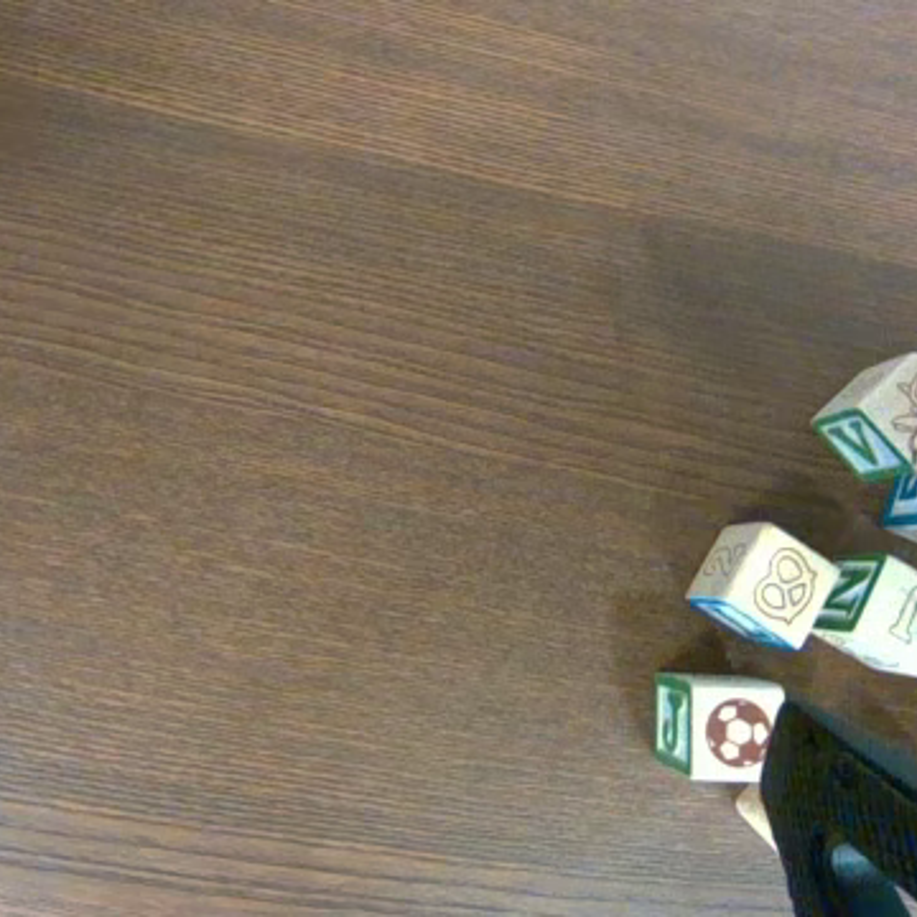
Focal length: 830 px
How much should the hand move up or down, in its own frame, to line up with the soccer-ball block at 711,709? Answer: down: 112 millimetres
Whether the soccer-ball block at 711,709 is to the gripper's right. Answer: yes
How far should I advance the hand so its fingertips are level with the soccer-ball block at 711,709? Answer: 128 millimetres
